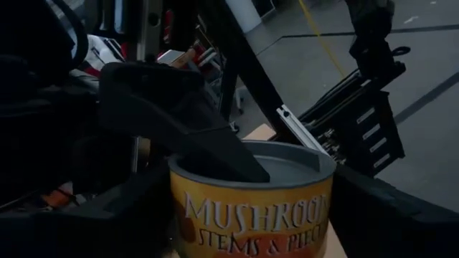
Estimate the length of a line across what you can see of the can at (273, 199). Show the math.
Physical size ≈ 5.5 cm
Edges: (174, 199), (330, 199)
Apparent size = 330 − 174 = 156 px
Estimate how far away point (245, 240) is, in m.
0.07
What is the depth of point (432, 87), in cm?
153.6
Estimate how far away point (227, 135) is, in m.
0.11
